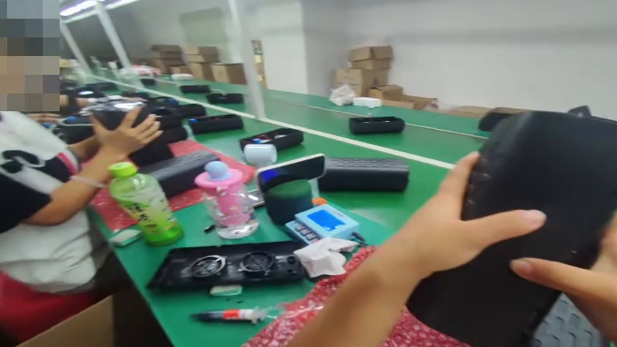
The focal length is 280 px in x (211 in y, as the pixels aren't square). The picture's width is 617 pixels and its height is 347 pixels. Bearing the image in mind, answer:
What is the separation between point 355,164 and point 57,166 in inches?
27.00

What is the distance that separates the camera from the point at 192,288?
0.43 metres

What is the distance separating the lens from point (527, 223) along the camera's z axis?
0.532 feet

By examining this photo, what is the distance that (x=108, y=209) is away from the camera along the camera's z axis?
706 mm

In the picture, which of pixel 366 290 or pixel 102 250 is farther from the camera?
pixel 102 250

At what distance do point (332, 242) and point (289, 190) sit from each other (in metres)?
0.16

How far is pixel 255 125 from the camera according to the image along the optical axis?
1.37 metres

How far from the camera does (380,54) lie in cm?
361.3

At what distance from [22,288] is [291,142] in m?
0.95

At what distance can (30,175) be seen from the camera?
621 millimetres

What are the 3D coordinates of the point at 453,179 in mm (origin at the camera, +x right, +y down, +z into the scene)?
(121, 7, 221)

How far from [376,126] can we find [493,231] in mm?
1105

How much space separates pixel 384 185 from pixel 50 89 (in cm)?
76.5

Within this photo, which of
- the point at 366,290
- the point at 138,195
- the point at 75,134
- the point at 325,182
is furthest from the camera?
the point at 75,134

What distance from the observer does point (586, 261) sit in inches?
6.49

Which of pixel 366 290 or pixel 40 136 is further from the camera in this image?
pixel 40 136

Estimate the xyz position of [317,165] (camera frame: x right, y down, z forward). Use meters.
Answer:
(0.022, -0.022, 0.579)

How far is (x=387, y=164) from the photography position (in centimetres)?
70.1

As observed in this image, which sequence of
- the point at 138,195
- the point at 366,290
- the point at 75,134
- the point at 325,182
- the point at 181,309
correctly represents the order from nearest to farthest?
1. the point at 366,290
2. the point at 181,309
3. the point at 138,195
4. the point at 325,182
5. the point at 75,134

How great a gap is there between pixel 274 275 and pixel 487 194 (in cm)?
36.8

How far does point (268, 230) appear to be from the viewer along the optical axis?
571mm

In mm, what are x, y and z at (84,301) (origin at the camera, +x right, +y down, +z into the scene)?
(-575, 441, 772)
